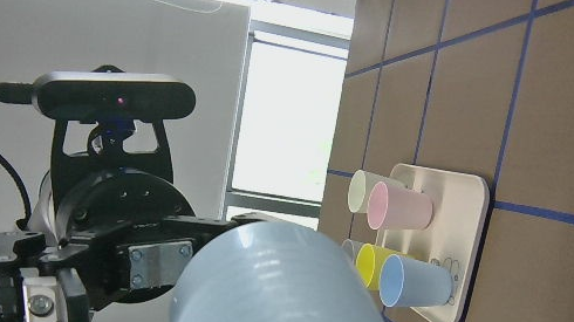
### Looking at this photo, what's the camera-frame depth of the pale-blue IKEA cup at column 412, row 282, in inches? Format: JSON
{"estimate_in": 29.5}

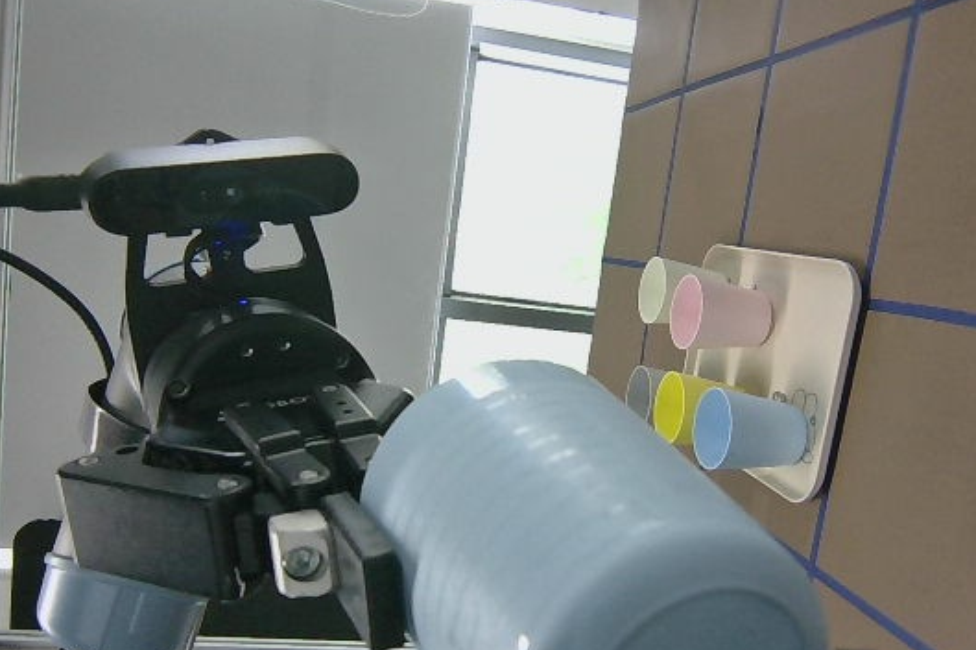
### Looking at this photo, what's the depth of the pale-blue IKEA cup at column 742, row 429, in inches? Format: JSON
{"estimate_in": 29.7}

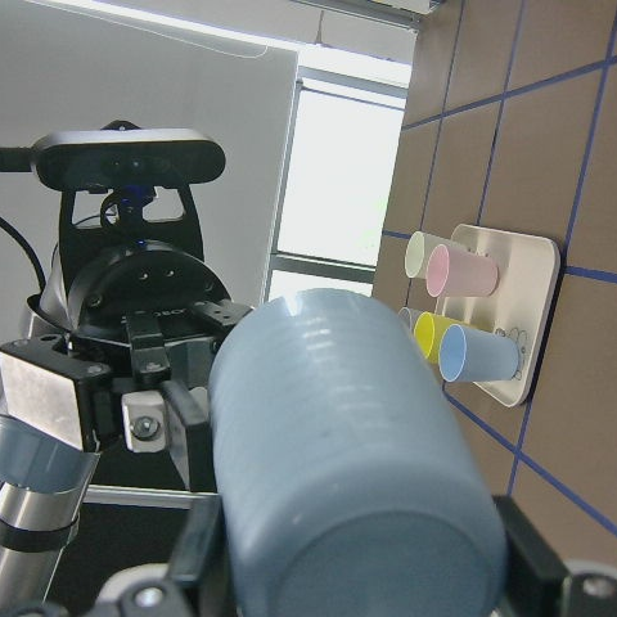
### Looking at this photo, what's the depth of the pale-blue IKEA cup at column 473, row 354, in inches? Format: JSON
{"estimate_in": 29.5}

